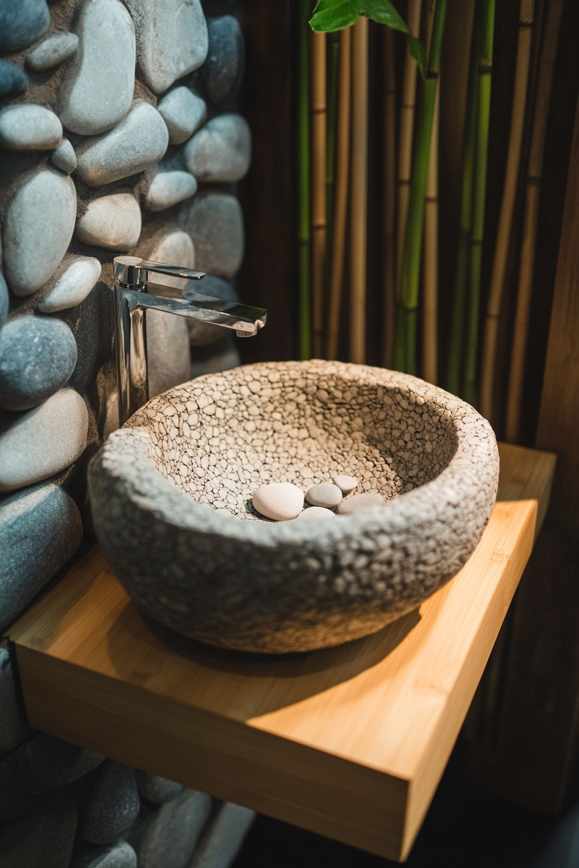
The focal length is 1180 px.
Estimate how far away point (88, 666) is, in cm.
125.2
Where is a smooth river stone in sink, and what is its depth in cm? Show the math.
Position in the image: (278, 501)
Edge pixels: (252, 500), (303, 502)
Size in pixels = √((303 - 252)² + (502 - 500)²) = 51 px
Actual size ≈ 6.1 cm
Distance from the camera = focal length · actual size / size in pixels = 1180 · 6.1 / 51 = 141.1 cm
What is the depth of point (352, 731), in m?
1.180
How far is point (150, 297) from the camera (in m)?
1.327
